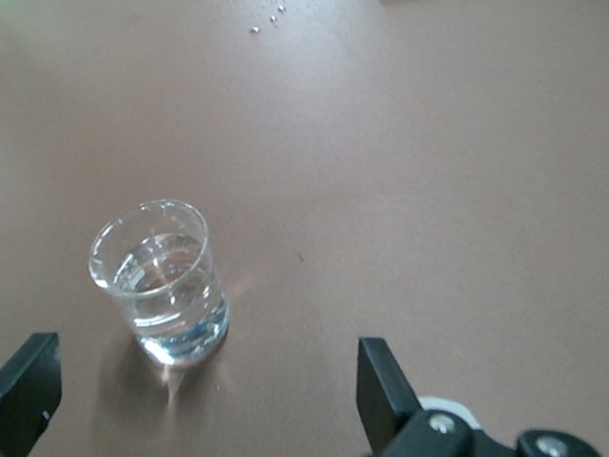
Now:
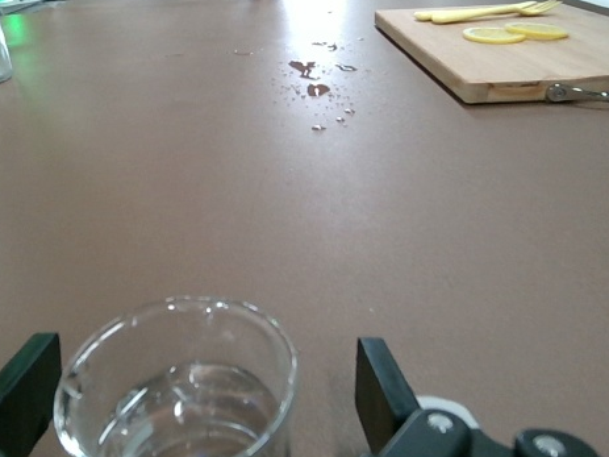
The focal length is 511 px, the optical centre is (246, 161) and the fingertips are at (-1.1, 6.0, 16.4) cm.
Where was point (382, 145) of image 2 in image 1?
[305, 43]
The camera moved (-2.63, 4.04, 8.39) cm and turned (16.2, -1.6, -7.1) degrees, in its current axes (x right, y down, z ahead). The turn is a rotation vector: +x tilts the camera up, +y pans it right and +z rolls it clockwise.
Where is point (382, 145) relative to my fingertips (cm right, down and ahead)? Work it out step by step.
Match in image 1: (305, 43)
Lens distortion: small
Without the rotation = (305, 43) rotated by (-16.2, 1.6, 7.1) degrees = (323, 198)
Shift in x = 323 - 382 = -59 px
Pixels from centre = 323 - 246 = 77 px
Depth = (focal length × move right - pixels from centre × move ahead) / shift = (511 × (-2.63) - 77 × 8.39) / (-59) = (-1343.93 - 646.03) / (-59) = -1989.96 / (-59) = 33.7 cm
Right of the camera = (x - centre x) × depth / focal length = (382 - 246) × 33.7 / 511 = 9.0 cm
Down from the camera = (y - centre y) × depth / focal length = (145 - 161) × 33.7 / 511 = -1.1 cm
From the fingertips = (right, down, depth) - fingertips = (9.0, -1.1, 33.7) - (-1.1, 6.0, 16.4) = (10.1, -7.1, 17.3) cm
Would the fingertips close on that exact spot? no
